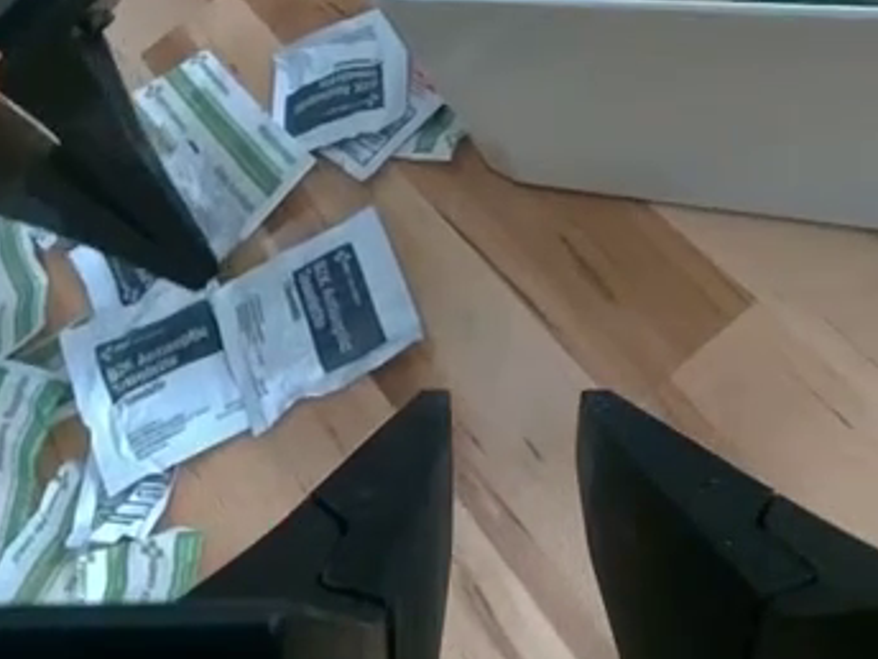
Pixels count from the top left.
**Question:** From the camera's view, the thin white packet at [156, 389] is not on which side of the white wipe packet at [320, 320]: right or left?
**Answer:** Right

**Question:** If the gripper drifted off the thin white packet at [156, 389] and ended up over the white wipe packet at [320, 320], which way did it drift, right or left?
**Answer:** Right

**Question:** Hit the green-and-white strip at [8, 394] from its right side, as seen in the image: would it move toward the picture's middle?
**Answer:** No

**Question:** If the frame stays fixed, which way must the picture move to put the green-and-white strip in the centre, left or right?
**Answer:** Right

